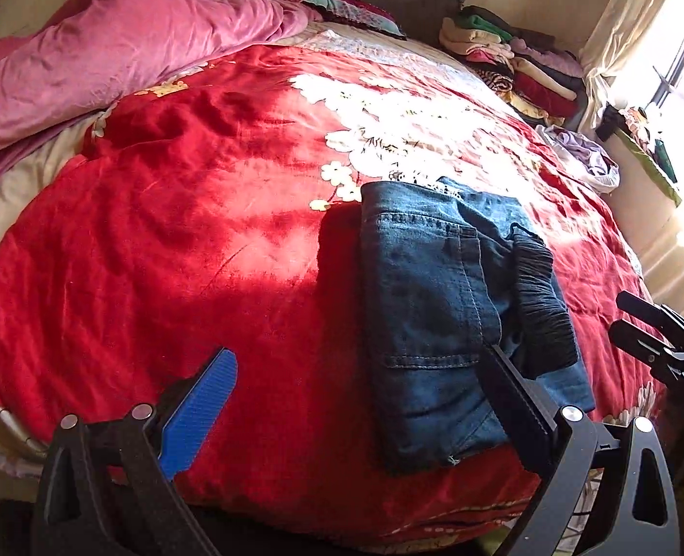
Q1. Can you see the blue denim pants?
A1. yes

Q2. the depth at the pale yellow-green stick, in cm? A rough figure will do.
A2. not visible

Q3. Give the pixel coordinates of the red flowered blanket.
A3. column 186, row 230

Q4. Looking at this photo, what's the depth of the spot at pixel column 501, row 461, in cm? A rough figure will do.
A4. 16 centimeters

